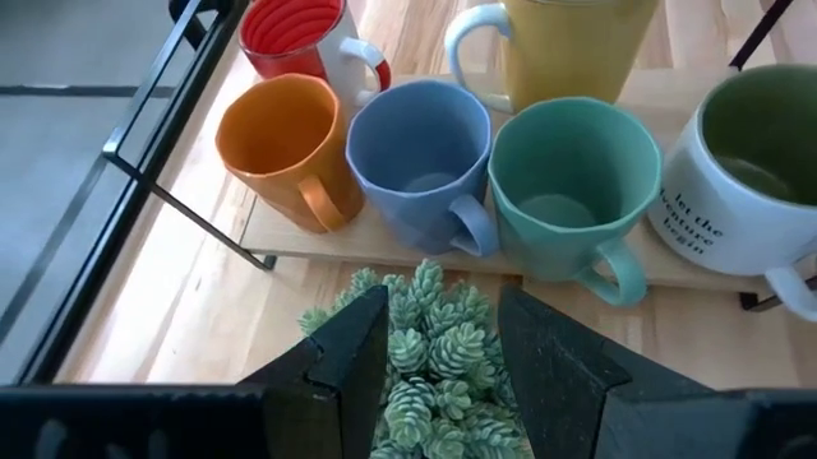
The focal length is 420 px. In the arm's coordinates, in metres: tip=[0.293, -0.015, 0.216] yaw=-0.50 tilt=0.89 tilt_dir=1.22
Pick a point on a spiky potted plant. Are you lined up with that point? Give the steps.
Spiky potted plant: at (434, 364)
Spot straight below the gripper: (474, 382)
Offset right in the picture ≈ -0.018 m
Offset up in the picture ≈ 0.007 m
Picture right, in the arm's axes = (cos(yaw), sin(yaw)) = (cos(-0.50), sin(-0.50)) = (0.878, -0.479)
Picture up, in the arm's axes = (-sin(yaw), cos(yaw)) = (0.479, 0.878)
Move = offset right · picture right + offset up · picture up = -0.018 · (0.878, -0.479) + 0.007 · (0.479, 0.878) = (-0.012, 0.015) m
New position = tip + move = (0.293, -0.015) + (-0.012, 0.015) = (0.281, 0.000) m
Distance to move = √((-0.012)² + 0.015²) = 0.019 m
Lined up (within 0.02 m)? 0.019 < 0.02, so yes
